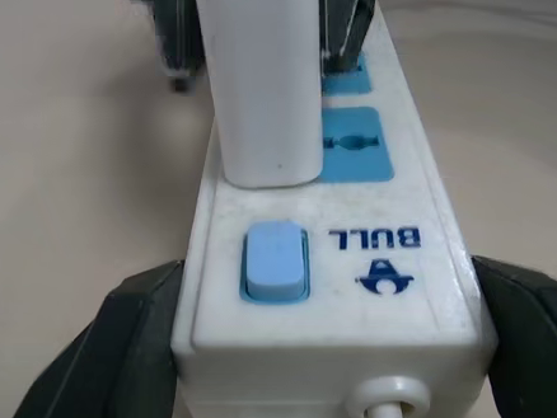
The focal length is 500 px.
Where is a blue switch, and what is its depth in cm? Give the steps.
Position in the image: (274, 262)
Edges: (243, 261), (307, 261)
Span in the image = 307 − 243 = 64 px
True span ≈ 1.2 cm
Depth = focal length × true span ÷ span in the image = 500 × 1.2 ÷ 64 = 9.4 cm
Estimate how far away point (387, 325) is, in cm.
8.5
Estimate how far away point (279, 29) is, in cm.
8.6
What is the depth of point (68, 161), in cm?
17.4
